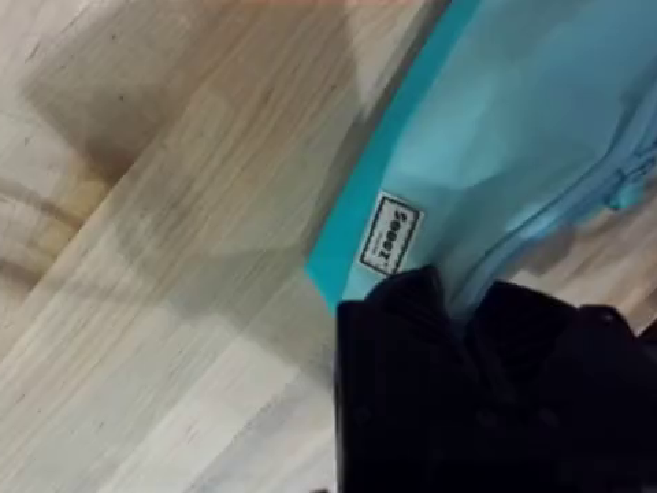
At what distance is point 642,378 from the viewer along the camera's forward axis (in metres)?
0.125

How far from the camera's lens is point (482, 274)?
6.76 inches

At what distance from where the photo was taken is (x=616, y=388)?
123 millimetres

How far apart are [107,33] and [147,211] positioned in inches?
2.75

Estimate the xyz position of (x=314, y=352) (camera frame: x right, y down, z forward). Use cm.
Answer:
(-0.8, 5.9, 27.9)

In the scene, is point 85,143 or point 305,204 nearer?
point 85,143

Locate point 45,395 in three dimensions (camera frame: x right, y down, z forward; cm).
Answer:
(-13.3, 7.0, 23.4)

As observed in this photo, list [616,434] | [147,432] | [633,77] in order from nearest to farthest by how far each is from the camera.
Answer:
[616,434]
[633,77]
[147,432]

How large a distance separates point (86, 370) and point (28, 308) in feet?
0.136

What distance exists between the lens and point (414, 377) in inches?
5.24

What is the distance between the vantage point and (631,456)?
10.2 centimetres

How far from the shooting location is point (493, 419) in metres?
0.117

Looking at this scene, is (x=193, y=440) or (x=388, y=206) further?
(x=193, y=440)

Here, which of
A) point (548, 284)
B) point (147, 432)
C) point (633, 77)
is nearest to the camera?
point (633, 77)

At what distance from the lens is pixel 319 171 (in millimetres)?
232

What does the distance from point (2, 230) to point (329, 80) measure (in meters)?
0.146

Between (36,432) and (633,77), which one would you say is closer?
(633,77)

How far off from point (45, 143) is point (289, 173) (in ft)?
0.319

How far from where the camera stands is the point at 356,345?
147 millimetres

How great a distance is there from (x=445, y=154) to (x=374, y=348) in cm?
8.1

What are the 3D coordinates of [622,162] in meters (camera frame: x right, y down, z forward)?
(0.092, -0.026, 0.157)

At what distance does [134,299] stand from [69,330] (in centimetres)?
3.2

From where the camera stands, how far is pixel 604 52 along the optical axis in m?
0.163
